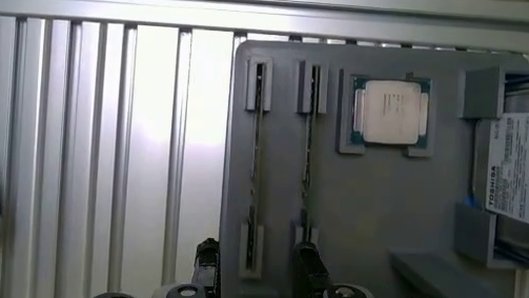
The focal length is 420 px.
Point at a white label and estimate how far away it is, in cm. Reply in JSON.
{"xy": [521, 175], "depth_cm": 23.3}
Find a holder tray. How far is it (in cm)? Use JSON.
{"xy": [381, 213], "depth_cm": 28.7}
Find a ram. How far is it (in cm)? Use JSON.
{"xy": [257, 171], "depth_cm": 28.3}
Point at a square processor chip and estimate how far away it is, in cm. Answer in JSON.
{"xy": [390, 108], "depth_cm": 27.3}
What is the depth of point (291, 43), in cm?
28.7
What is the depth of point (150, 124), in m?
0.297
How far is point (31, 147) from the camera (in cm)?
29.7
